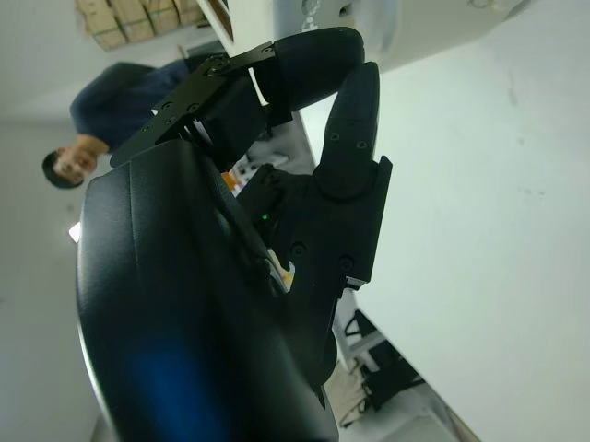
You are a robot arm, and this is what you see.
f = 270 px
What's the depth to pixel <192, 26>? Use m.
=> Somewhere near 2.30m.
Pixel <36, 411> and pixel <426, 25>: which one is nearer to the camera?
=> It looks like pixel <426, 25> is nearer.
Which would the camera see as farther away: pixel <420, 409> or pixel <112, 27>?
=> pixel <112, 27>
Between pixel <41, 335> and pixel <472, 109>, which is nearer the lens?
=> The closer one is pixel <472, 109>.
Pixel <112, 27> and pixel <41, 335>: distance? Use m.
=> Roughly 2.60m in a straight line.
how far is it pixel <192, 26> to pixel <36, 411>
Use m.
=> Roughly 3.44m.
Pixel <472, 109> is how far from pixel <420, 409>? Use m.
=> It's about 1.88m.
